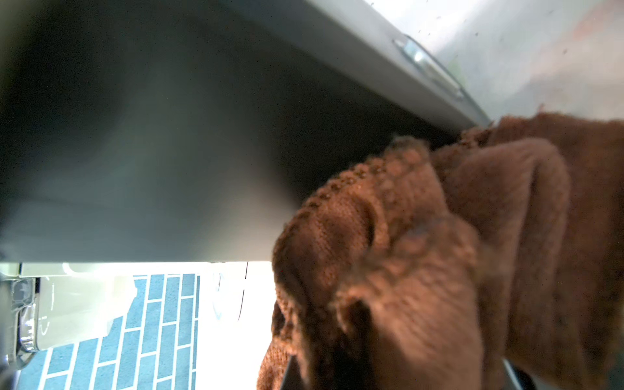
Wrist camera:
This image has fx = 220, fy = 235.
depth of the point at 504,29
Options: 0.051 meters | 0.014 meters | 0.027 meters | 0.096 meters
=> 0.096 meters
From the camera's point of view, which is nearer: the point at 564,97 or the point at 253,352?
Options: the point at 564,97 | the point at 253,352
=> the point at 564,97
Is the point at 527,34 further away from the camera than the point at 55,336?
Options: No | Yes
=> No
Find the distance between the point at 70,226 and the camera.
Options: 0.119 meters | 0.069 meters
=> 0.069 meters
Give me the depth of the point at 275,373.
Options: 0.143 meters | 0.562 meters | 0.072 meters | 0.283 meters
=> 0.072 meters
What is the direct line distance between the point at 70,226 and the point at 275,373?
Options: 0.044 meters | 0.078 meters
=> 0.078 meters
In three-dimensional space, how far apart are the point at 253,352 and the point at 504,29?
Options: 0.735 meters | 0.080 meters | 0.168 meters | 0.351 meters
=> 0.351 meters
How far is it from the point at 564,97 over to the point at 527,34?
Options: 0.030 meters | 0.065 meters
=> 0.030 meters
